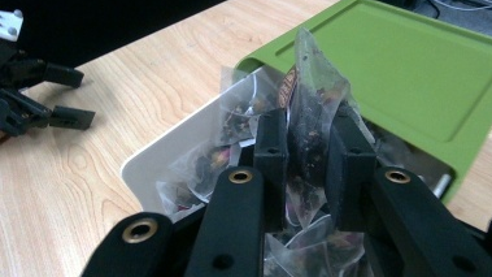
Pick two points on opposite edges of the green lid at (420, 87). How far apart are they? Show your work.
Actual span ≈ 13.5 cm
Edge pixels: (306, 22), (489, 126)
Span in pixels = √((489 - 306)² + (126 - 22)²) = 210 px
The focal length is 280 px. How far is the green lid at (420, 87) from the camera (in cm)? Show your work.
Distance from the camera = focal length × actual span / span in pixels = 280 × 13.5 / 210 = 18.0 cm
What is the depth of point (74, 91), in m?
0.38
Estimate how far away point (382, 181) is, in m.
0.07
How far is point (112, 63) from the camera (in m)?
0.42
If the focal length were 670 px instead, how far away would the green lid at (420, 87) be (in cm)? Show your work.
Distance from the camera = focal length × actual span / span in pixels = 670 × 13.5 / 210 = 43.1 cm
